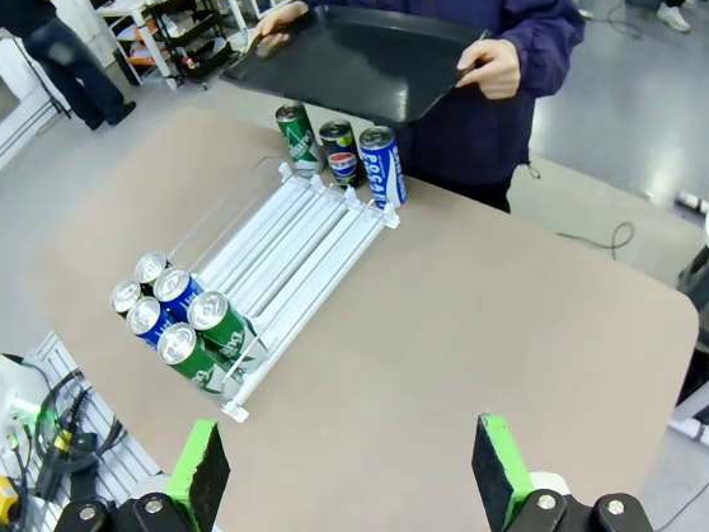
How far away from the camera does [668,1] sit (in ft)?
7.92

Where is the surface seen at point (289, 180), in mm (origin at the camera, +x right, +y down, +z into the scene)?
(-116, -151, 804)

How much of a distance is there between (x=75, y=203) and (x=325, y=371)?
8.577ft

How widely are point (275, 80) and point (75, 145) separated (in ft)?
10.05

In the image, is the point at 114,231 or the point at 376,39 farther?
the point at 114,231

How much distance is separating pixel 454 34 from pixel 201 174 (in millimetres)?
555

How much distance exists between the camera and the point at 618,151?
1.85m

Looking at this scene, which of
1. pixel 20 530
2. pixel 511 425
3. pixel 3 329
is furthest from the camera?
pixel 3 329

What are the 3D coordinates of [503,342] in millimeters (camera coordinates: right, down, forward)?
(189, 96, 559)

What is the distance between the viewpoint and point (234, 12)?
275.4 centimetres

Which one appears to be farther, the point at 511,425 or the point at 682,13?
the point at 682,13

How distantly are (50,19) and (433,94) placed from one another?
2.70 meters

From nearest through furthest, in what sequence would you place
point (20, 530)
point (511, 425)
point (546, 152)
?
point (511, 425), point (20, 530), point (546, 152)

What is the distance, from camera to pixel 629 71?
7.083ft

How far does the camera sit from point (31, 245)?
2410mm

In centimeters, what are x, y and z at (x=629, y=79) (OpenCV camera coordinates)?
(153.4, -106.3, 211.8)

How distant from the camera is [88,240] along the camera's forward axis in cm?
87.2

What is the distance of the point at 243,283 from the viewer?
69.6 centimetres

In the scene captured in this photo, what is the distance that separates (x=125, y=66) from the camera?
308.2 centimetres

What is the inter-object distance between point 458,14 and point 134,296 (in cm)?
62.7

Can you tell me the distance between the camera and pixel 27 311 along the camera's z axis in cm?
210.3

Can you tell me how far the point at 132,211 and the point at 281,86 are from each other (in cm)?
44.8

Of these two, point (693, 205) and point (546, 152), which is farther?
point (546, 152)
